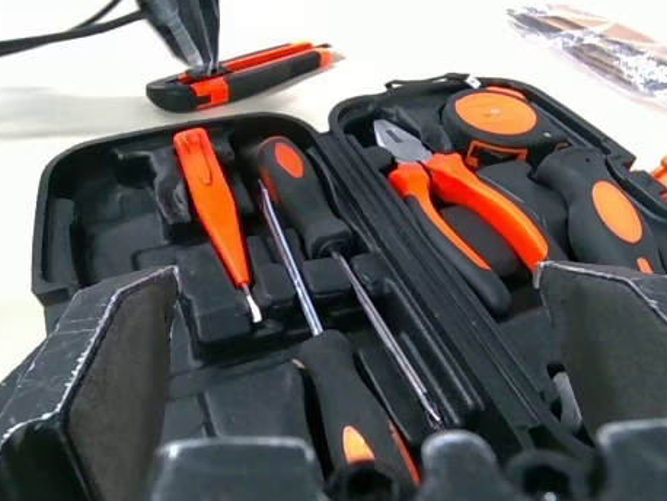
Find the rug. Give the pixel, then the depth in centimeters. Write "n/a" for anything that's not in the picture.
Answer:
n/a
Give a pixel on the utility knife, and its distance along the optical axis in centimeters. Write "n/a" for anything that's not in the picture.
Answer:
(242, 73), 39.6 centimeters
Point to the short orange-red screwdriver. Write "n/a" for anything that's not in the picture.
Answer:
(211, 206)
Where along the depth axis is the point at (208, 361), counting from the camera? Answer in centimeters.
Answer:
Roughly 22.4 centimeters.
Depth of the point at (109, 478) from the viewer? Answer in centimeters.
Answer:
Roughly 6.3 centimeters.
